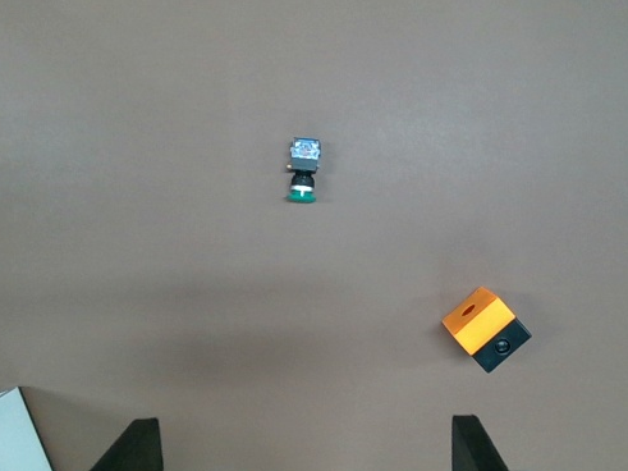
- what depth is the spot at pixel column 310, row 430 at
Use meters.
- The depth is 0.683 m.
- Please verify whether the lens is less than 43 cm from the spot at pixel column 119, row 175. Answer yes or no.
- no
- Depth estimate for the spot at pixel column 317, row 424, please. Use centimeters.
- It's roughly 68.2 cm from the lens.
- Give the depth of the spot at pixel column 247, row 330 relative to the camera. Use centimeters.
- It's about 67.5 cm away.
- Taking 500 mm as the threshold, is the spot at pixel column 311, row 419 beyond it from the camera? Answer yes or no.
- yes
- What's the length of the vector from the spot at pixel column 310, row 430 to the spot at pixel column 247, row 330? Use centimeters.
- 16.6 cm or so.
